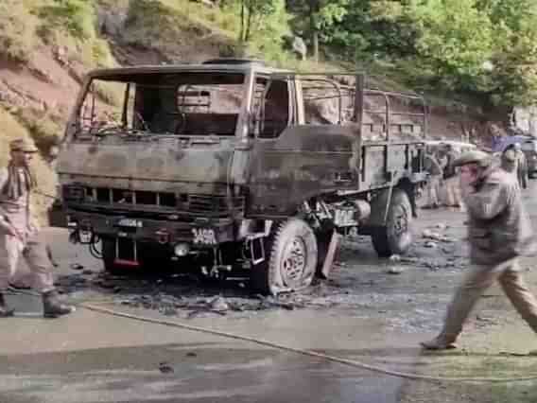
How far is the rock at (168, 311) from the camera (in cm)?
759.8
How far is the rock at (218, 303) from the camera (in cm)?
773.4
